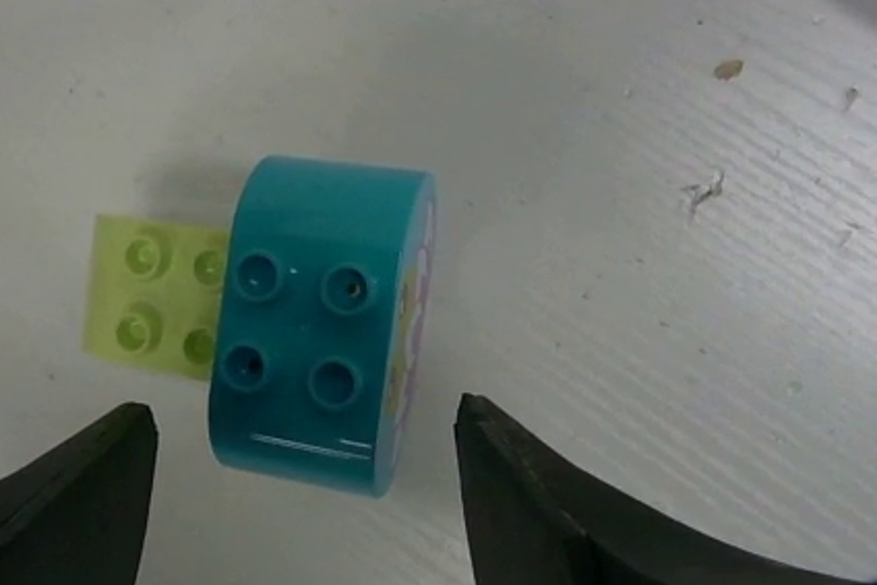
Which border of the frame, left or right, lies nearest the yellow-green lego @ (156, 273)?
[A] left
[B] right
A
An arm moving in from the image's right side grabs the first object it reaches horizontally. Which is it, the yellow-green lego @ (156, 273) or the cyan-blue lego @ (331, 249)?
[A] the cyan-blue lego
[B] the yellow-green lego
A
